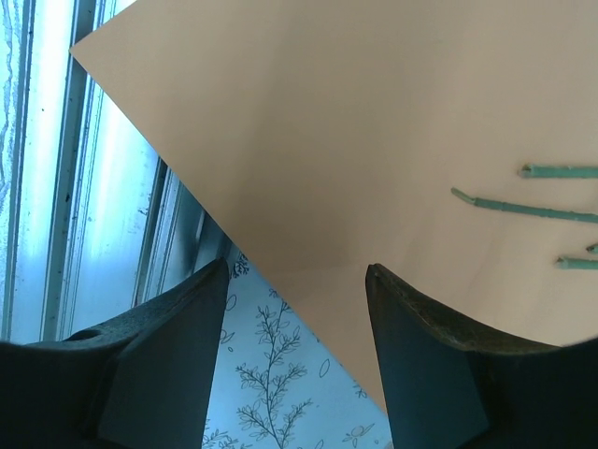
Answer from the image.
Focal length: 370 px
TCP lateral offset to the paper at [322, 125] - 1.0 cm right.
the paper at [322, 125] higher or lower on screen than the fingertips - Higher.
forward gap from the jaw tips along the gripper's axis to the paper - 3.5 cm.
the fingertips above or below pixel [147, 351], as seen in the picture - Above.
